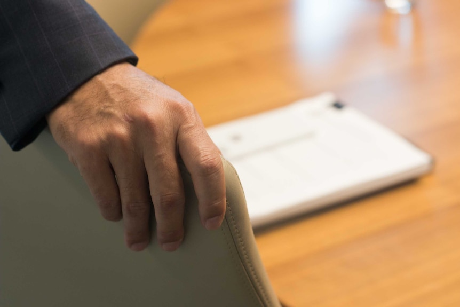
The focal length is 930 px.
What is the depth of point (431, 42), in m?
1.47
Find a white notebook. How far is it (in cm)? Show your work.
Position in the image: (313, 157)
Opposite edges: (227, 158), (428, 155)
Size in pixels = √((428 − 227)² + (158 − 155)²) = 201 px
Real size ≈ 24.0 cm
Distance from the camera = focal length × real size / size in pixels = 930 × 24.0 / 201 = 111.0 cm
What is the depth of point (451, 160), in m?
1.11
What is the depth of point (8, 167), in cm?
95.1
